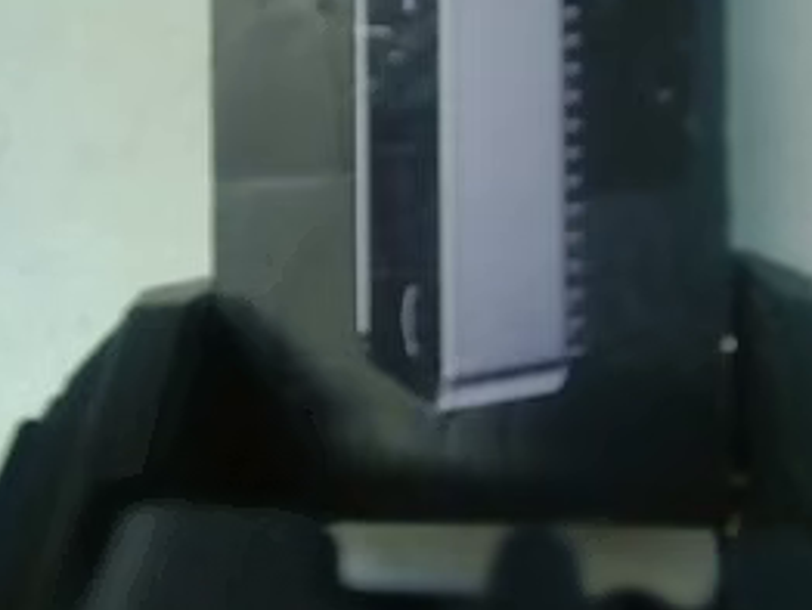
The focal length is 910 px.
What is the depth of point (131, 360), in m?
0.086
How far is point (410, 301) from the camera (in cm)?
9.3
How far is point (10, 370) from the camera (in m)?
0.130
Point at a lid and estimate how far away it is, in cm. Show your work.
Position in the image: (469, 20)
Endpoints: (215, 66), (720, 66)
Size in the image = 720 - 215 = 505 px
Physical size ~ 5.3 cm
Distance = focal length * physical size / size in the image = 910 * 5.3 / 505 = 9.6 cm
